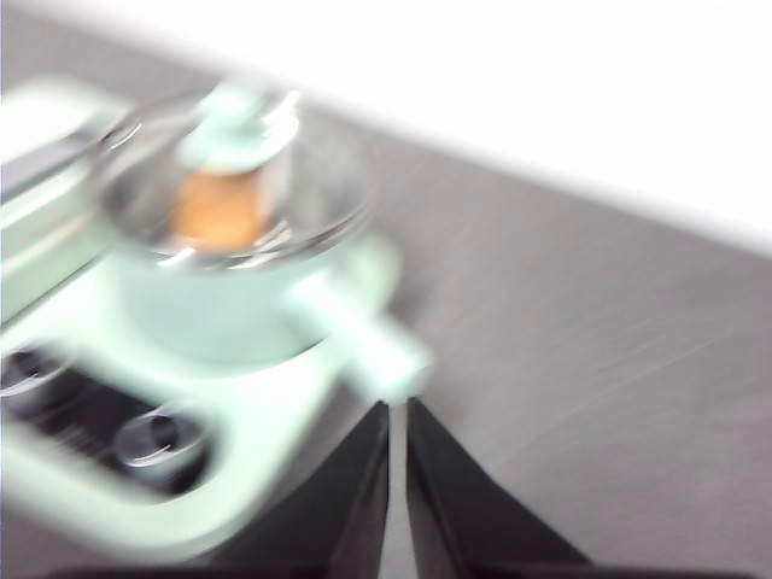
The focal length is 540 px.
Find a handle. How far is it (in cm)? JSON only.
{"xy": [390, 364], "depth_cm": 26.8}
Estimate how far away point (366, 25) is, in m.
0.670
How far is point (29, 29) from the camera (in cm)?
74.4
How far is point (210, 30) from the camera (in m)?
0.752
